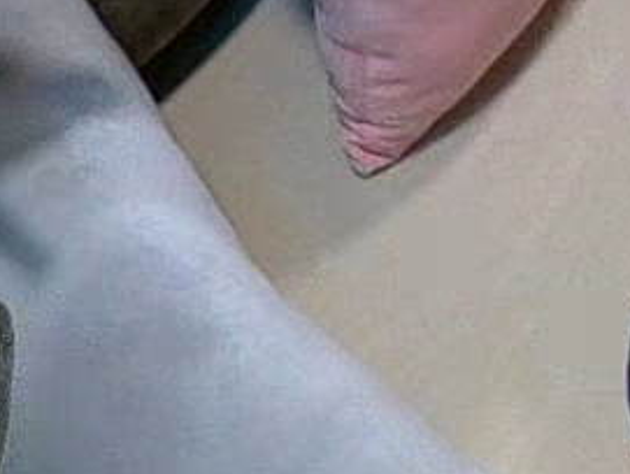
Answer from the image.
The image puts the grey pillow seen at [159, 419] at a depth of 0.337 m.
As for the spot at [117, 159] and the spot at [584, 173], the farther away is the spot at [584, 173].
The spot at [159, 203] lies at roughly 0.368 m from the camera.
